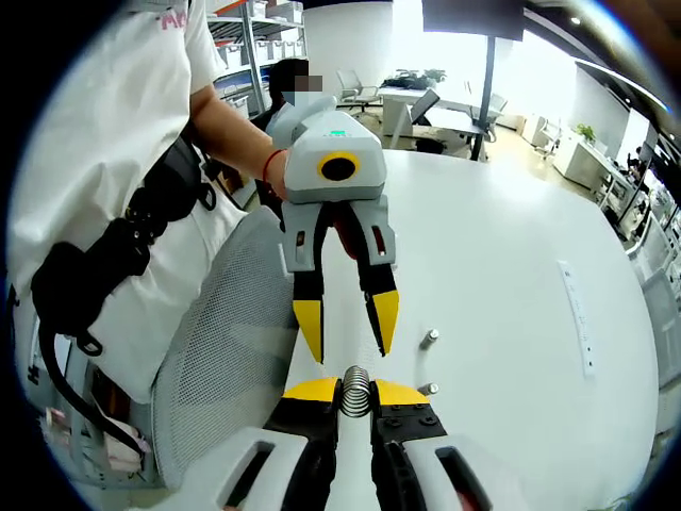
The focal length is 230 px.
**The spring located at (356,386) is how far from the camera? Tell me briefly.**
The depth is 0.102 m.

**From the spot at pixel (263,154), how far is the spring located at (356,386)? Tell me briefly.**
Around 0.254 m, point to point.

**i need the depth for the spot at pixel (273,367)
Tell me briefly.**
0.328 m.

**In this photo, does the spot at pixel (218,413) lie less than 0.09 m from the point the shot was taken from?**
Nope.

